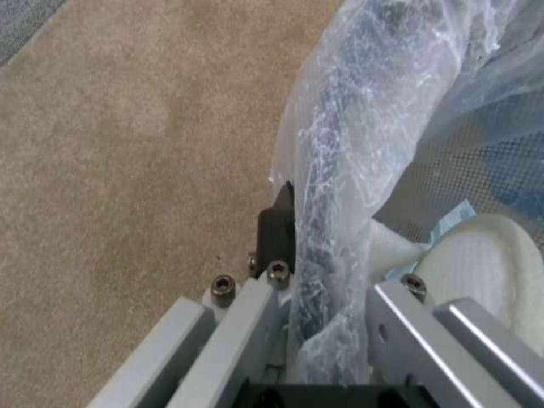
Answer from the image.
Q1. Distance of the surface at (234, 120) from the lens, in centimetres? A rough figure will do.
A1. about 45 centimetres

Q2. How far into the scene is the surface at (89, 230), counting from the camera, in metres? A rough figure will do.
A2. about 0.35 metres

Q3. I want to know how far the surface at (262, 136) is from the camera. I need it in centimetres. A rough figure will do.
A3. about 45 centimetres

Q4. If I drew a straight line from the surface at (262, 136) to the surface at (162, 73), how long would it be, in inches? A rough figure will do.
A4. about 7 inches

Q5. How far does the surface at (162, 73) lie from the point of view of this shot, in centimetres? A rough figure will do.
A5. about 46 centimetres

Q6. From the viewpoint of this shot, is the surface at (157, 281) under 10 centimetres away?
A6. no

